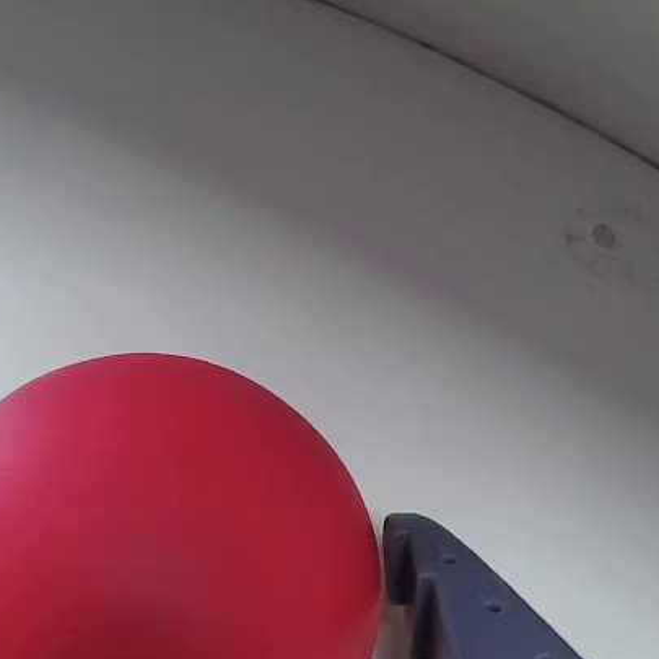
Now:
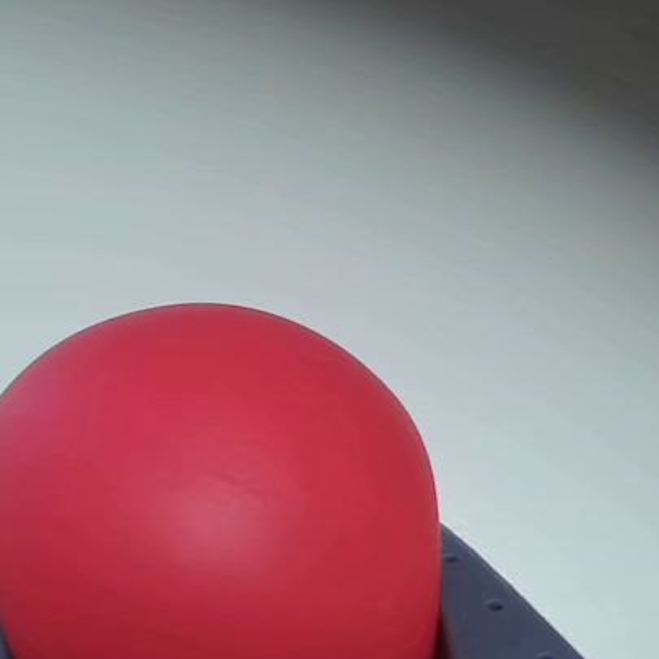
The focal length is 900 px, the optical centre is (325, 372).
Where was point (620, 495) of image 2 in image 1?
out of view
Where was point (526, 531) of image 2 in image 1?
out of view
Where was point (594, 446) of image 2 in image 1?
out of view
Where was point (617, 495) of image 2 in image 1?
out of view
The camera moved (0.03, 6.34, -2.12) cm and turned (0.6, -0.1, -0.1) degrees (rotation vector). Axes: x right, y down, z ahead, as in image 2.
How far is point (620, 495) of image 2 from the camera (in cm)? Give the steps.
In image 1: out of view, so can't triangulate
Estimated depth: about 14.8 cm
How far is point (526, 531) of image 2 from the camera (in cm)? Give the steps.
In image 1: out of view, so can't triangulate
Estimated depth: about 14.6 cm
